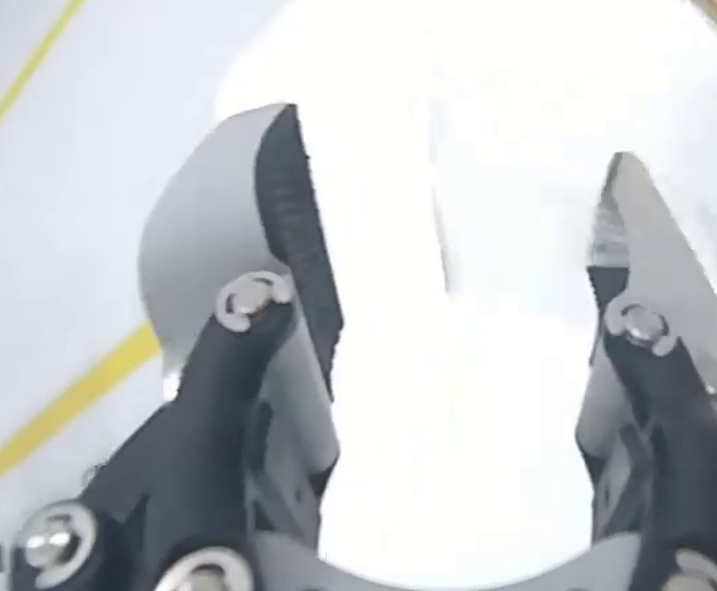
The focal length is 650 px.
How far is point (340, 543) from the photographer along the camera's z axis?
16.57 inches

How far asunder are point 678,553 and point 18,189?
9.316 feet

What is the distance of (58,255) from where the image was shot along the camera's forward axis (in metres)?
2.250

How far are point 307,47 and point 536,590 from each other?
46.4 cm

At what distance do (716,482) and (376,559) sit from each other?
35.4 centimetres

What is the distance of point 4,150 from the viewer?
2.694 metres

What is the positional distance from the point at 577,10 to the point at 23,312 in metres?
2.416

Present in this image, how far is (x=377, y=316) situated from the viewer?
0.409 meters

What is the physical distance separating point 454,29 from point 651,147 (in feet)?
0.500

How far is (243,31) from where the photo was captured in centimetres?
162.9

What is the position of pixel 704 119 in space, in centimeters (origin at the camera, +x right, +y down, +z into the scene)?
(15.9, -7.9, 27.1)

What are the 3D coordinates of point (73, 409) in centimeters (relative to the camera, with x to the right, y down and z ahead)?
(-81.3, 31.8, 206.0)

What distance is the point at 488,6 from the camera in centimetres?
36.0

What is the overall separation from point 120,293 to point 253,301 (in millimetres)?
1947

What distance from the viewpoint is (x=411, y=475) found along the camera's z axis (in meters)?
0.385

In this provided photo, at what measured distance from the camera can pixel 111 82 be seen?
2.110m

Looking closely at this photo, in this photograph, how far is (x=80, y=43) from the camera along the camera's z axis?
231.6cm

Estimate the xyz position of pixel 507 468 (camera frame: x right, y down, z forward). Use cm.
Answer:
(7.6, 8.8, 34.2)
